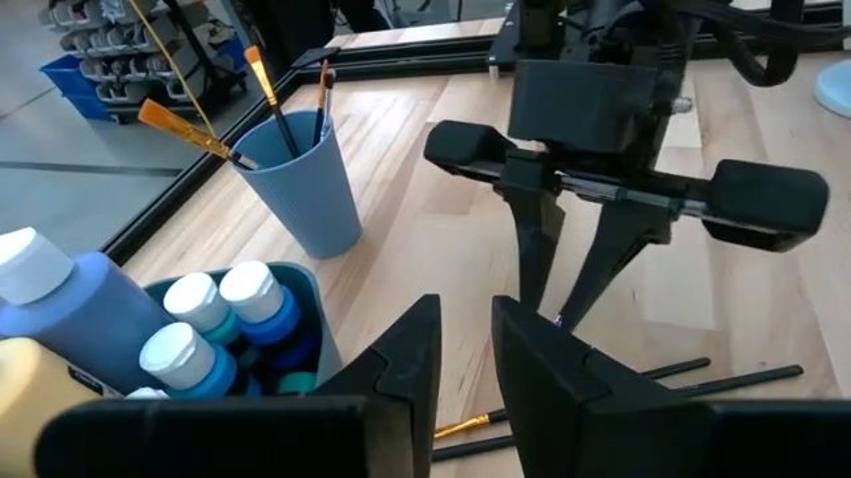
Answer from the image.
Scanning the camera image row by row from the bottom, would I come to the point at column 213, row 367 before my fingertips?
Yes.
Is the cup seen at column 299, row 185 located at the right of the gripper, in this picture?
no
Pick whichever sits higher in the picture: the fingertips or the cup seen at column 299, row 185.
The cup seen at column 299, row 185 is higher in the picture.
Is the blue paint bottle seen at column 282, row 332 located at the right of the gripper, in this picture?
no
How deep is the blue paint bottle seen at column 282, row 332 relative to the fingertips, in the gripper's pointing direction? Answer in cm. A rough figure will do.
11 centimeters ahead.
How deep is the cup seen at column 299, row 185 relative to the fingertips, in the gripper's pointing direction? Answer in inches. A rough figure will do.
About 8 inches, forward only.
